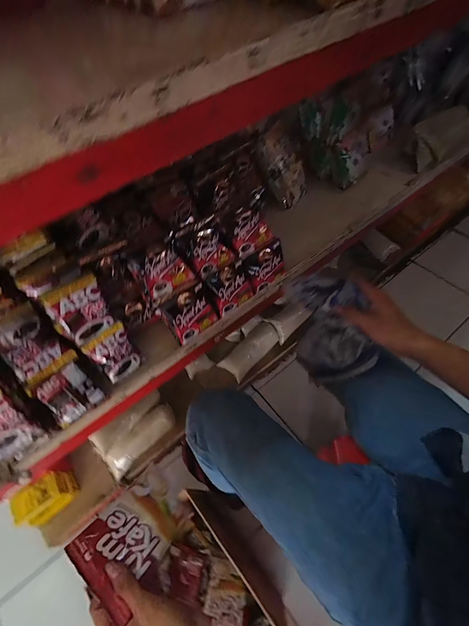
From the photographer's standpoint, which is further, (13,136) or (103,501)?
(103,501)

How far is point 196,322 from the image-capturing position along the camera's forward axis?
0.534 meters

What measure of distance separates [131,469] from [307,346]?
25.89 inches

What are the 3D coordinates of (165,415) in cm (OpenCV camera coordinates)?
(-20.0, 30.0, 82.4)

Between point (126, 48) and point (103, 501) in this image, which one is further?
point (103, 501)

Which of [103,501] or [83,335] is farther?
[103,501]

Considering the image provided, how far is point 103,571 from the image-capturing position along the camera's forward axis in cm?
31.9

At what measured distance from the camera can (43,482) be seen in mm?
743

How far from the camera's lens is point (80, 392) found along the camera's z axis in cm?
46.0

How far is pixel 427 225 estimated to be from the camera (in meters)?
1.127

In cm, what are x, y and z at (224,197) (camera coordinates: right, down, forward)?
(-2.1, -23.3, 58.2)

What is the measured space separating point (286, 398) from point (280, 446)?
1.791 feet

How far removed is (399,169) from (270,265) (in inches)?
19.72

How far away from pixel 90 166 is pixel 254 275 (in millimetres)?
376

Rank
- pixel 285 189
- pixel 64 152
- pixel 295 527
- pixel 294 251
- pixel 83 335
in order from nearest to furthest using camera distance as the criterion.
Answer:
pixel 64 152, pixel 295 527, pixel 83 335, pixel 285 189, pixel 294 251

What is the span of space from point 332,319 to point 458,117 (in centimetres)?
75.3

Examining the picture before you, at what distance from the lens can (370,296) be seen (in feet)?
1.402

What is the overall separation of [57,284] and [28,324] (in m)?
0.077

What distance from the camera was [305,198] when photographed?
28.07 inches

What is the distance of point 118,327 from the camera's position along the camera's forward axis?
0.483 meters

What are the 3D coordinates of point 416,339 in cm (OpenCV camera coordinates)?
(25.2, 3.7, 39.2)

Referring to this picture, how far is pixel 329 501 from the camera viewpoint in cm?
37.9

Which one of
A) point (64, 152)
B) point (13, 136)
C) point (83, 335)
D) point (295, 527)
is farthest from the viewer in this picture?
point (83, 335)
